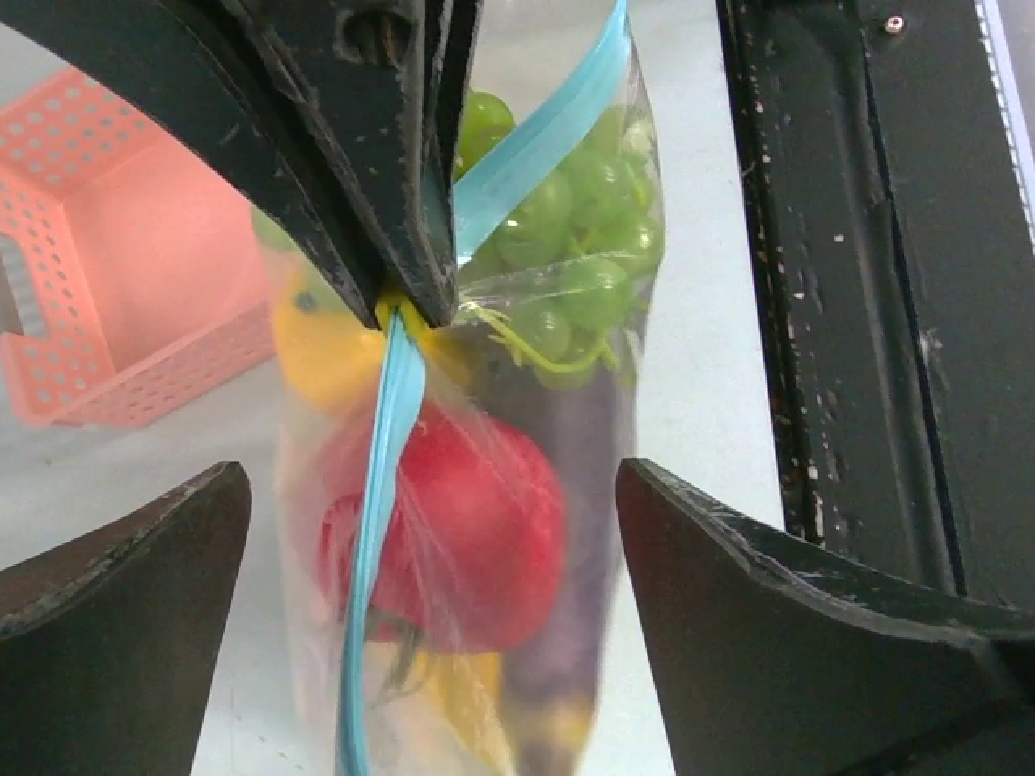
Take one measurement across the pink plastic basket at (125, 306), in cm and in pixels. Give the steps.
Physical span ≈ 22.8 cm
Edges: (64, 73), (160, 414)
Span in the image = √((160 - 64)² + (414 - 73)²) = 354 px
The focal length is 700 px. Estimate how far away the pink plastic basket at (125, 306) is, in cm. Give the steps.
Depth = focal length × physical span / span in the image = 700 × 22.8 / 354 = 45.1 cm
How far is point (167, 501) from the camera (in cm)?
11.8
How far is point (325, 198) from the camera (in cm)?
11.3
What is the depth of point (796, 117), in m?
0.397
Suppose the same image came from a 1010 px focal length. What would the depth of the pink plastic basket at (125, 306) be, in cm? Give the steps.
Depth = focal length × physical span / span in the image = 1010 × 22.8 / 354 = 65.1 cm
